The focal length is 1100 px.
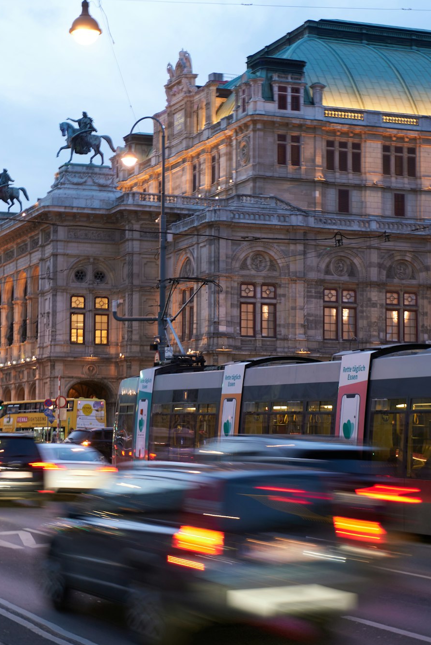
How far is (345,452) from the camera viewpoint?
12.0 meters

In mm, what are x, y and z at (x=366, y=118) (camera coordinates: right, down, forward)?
(9861, -13327, 71198)

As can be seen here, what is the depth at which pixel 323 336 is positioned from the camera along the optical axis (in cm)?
6354

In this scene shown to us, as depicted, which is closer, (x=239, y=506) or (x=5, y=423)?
(x=239, y=506)

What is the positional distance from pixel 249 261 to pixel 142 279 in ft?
30.4

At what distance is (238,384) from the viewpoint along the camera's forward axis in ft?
90.7

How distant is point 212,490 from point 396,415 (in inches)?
487

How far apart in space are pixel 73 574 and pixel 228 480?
2215 mm

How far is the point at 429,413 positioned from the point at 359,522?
1005cm

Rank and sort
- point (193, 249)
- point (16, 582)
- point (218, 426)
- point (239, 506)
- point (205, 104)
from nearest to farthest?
point (239, 506) < point (16, 582) < point (218, 426) < point (193, 249) < point (205, 104)

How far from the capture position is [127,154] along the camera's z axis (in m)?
40.7

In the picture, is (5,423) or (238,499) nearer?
(238,499)

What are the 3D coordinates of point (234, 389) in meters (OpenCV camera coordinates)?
(0.49, 1.71, 27.76)

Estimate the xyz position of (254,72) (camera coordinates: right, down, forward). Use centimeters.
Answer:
(254, -1626, 7089)

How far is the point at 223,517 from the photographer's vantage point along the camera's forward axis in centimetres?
920

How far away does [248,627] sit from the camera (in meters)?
10.2

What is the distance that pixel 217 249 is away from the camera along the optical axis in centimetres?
6164

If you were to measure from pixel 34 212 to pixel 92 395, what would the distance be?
12.8 m

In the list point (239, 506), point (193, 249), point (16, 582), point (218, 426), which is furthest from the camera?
point (193, 249)

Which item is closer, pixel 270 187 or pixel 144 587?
pixel 144 587

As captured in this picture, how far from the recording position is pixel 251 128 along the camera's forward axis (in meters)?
69.1

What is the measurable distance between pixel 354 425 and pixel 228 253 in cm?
3987

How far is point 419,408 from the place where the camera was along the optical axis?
2064 centimetres
